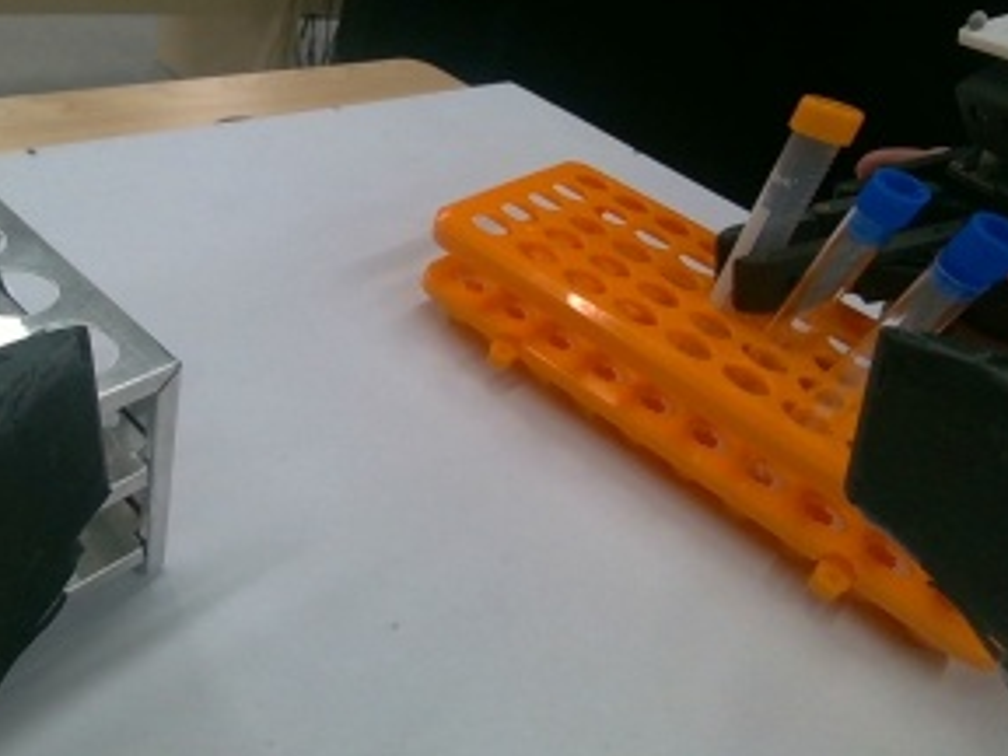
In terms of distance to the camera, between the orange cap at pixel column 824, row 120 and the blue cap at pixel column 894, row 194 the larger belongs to the orange cap.
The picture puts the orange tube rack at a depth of thirty centimetres.
